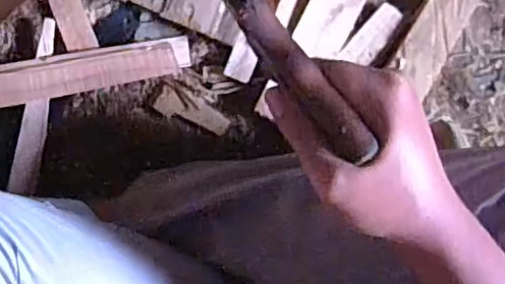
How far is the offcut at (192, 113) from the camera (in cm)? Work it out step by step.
Edge pixels: (157, 95), (231, 127)
True size ~ 8.6 cm
Size in pixels = sqrt((231 - 157)**2 + (127 - 95)**2) = 81 px
Focal length ~ 630 px
Distance = focal length * true size / size in pixels = 630 * 8.6 / 81 = 66.9 cm
